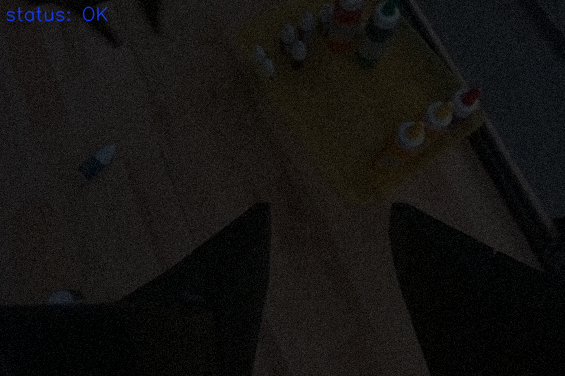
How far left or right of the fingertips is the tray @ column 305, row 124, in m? 0.004 meters left, approximately.
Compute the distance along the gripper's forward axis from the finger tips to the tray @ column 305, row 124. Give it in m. About 0.378 meters, forward only.
